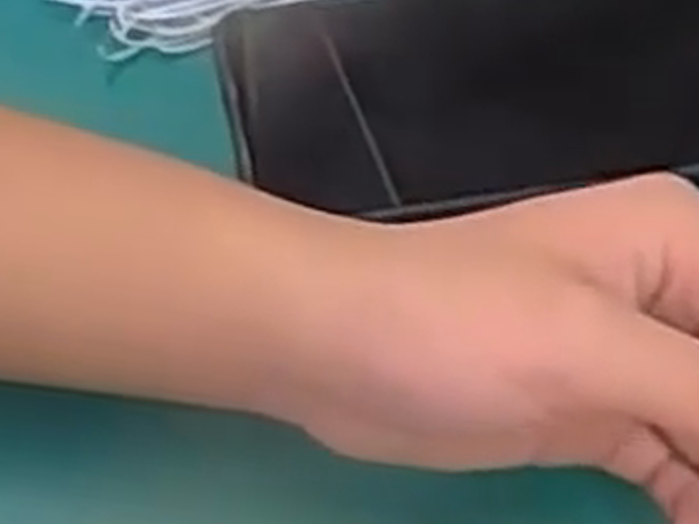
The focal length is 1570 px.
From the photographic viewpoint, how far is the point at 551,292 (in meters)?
0.307

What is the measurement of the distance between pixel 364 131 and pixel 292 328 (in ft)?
0.470

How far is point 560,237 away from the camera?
0.323 metres

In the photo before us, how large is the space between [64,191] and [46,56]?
113 mm

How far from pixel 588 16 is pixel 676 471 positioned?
0.511 ft

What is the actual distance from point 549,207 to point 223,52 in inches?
6.18

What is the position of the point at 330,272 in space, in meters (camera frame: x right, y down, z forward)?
(-0.004, 0.002, 0.325)

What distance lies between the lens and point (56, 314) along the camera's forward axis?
0.348m

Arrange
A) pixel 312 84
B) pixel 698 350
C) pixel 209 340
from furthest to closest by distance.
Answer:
pixel 312 84
pixel 209 340
pixel 698 350

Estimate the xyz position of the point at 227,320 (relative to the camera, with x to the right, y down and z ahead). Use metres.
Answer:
(-0.026, 0.012, 0.333)

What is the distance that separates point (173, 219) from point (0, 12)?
0.145 m

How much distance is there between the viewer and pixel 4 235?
34.8 centimetres

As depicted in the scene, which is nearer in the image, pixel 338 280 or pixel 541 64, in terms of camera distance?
pixel 338 280

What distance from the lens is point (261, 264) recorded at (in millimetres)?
331

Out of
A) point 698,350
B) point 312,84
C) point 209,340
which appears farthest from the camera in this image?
point 312,84

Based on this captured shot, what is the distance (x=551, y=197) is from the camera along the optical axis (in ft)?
1.094

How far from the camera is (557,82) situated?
46.1cm

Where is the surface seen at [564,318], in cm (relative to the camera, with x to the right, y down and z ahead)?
(4.2, 1.1, 30.3)

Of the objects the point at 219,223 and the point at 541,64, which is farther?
the point at 541,64

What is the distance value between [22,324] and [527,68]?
0.598ft

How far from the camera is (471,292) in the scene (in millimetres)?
311

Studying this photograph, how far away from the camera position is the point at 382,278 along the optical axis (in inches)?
12.58

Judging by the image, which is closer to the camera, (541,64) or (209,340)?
(209,340)
